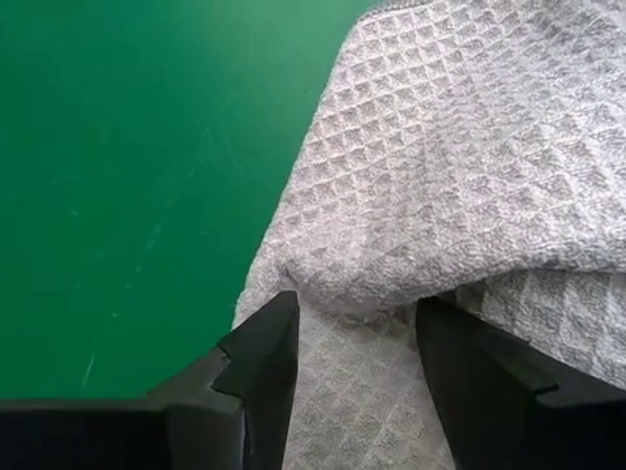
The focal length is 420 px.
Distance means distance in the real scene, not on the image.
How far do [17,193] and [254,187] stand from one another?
0.391 feet

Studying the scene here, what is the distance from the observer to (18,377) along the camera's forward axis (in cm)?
16.7

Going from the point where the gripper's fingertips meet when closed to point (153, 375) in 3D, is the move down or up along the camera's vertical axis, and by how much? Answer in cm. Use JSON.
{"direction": "down", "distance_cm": 3.2}

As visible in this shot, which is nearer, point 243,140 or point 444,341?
point 444,341

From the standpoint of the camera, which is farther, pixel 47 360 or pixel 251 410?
pixel 47 360

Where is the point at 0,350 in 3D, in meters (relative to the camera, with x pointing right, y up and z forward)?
(-0.129, -0.048, 0.173)

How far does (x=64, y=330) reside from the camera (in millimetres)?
167

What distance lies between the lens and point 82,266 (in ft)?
0.568

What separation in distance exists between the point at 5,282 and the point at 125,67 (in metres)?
0.111

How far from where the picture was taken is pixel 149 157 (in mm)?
179

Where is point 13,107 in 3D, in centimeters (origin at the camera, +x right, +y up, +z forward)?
(-15.1, 6.4, 21.2)

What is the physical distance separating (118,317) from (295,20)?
14.1 cm

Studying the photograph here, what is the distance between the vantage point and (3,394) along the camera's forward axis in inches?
6.56

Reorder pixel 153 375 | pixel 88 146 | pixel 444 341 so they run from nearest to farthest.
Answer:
pixel 444 341 → pixel 153 375 → pixel 88 146

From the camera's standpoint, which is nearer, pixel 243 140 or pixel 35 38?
pixel 243 140

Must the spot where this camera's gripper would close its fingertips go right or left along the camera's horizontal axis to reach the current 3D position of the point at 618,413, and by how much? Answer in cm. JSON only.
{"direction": "right", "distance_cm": 2.1}

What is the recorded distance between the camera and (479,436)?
7.2 centimetres

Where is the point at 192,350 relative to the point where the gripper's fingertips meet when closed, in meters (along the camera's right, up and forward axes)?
(-0.054, -0.022, 0.042)

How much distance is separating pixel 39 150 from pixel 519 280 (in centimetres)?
21.1

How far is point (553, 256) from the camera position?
8.6 cm

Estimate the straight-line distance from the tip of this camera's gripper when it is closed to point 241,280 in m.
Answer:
0.057

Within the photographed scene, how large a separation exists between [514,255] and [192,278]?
0.113 meters

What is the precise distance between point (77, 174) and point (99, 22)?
0.085 metres

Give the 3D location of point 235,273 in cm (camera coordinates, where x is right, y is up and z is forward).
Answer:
(-2.8, -1.4, 15.4)

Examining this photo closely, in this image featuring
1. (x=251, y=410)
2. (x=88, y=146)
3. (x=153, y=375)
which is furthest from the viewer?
(x=88, y=146)

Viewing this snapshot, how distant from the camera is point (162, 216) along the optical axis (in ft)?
0.556

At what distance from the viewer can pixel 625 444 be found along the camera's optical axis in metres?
0.043
